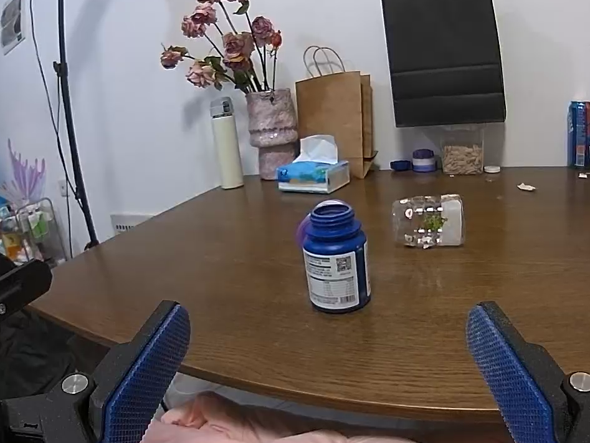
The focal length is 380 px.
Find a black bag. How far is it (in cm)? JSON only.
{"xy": [443, 49], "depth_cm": 77.5}
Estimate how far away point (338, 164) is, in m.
0.858
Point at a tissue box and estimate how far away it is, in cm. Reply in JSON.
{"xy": [301, 176], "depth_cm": 84.1}
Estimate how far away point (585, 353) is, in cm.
24.3
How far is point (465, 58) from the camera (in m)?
0.758
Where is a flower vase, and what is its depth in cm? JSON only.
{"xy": [273, 134], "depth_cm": 99.1}
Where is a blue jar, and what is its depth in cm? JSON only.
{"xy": [336, 263], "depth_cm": 35.2}
